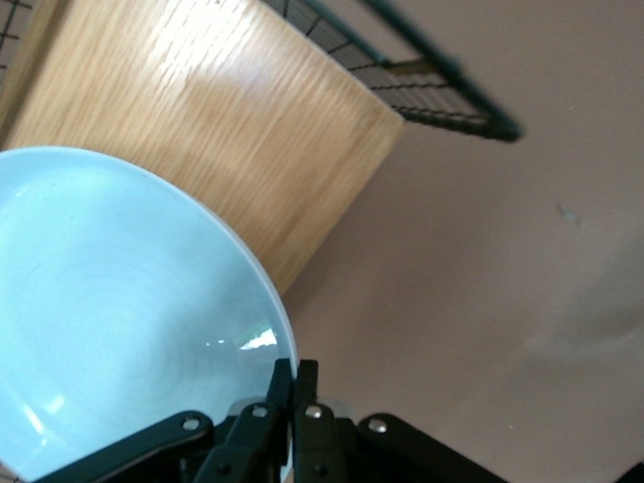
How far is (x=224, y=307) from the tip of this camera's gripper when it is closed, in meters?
0.05

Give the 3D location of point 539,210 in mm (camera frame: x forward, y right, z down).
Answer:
(396, 221, -33)

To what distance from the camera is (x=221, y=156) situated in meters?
0.18

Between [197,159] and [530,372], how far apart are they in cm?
48.0

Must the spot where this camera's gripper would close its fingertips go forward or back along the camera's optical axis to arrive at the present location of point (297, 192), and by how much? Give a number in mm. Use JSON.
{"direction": "forward", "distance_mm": 28}

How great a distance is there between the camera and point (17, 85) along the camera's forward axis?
0.521ft

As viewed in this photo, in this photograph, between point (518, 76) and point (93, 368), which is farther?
point (518, 76)

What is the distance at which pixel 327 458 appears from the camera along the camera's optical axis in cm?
9.1

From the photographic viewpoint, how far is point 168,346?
0.18m

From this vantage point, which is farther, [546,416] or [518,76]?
[546,416]

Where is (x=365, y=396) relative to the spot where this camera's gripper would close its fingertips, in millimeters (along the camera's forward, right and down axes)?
(296, 60, 122)

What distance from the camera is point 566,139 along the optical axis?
371mm

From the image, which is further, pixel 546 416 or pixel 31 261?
pixel 546 416

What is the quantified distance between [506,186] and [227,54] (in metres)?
0.31

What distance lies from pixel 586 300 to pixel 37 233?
0.52 metres

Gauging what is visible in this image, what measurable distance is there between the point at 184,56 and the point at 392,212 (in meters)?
0.25

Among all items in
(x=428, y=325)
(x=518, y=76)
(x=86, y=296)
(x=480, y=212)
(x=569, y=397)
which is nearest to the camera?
(x=86, y=296)

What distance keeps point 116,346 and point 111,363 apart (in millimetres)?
11

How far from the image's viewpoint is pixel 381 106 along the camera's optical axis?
18.0cm

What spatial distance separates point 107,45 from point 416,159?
0.27m

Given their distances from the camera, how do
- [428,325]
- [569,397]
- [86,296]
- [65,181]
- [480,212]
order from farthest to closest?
[569,397], [428,325], [480,212], [86,296], [65,181]

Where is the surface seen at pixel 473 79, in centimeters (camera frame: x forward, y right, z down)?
(33.9, 13.0, -14.3)

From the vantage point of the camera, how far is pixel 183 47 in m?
0.16

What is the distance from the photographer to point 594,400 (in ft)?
1.70

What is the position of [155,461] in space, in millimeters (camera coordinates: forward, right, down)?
(96, -42, 55)

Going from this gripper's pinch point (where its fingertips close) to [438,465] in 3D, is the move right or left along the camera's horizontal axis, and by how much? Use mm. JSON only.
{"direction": "right", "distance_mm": 39}

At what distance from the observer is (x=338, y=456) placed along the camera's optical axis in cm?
9.3
